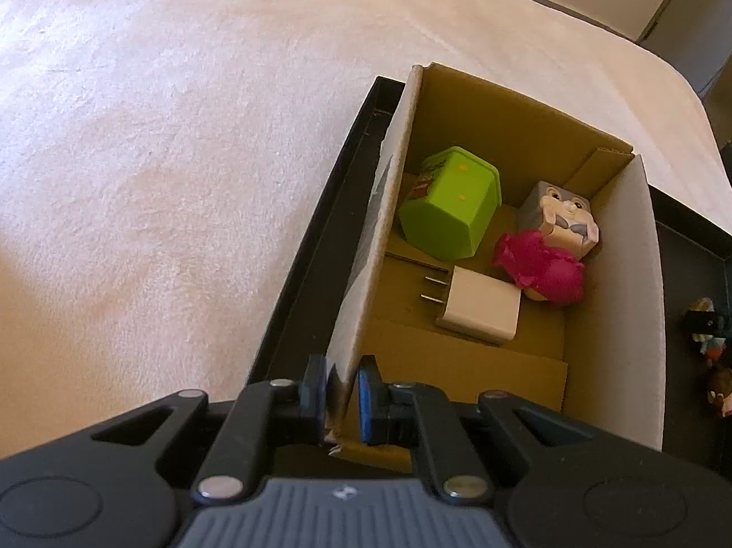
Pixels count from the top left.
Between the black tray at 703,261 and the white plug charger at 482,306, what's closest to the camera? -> white plug charger
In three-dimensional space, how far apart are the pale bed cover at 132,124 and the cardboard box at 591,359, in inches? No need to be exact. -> 14
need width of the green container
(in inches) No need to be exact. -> 2
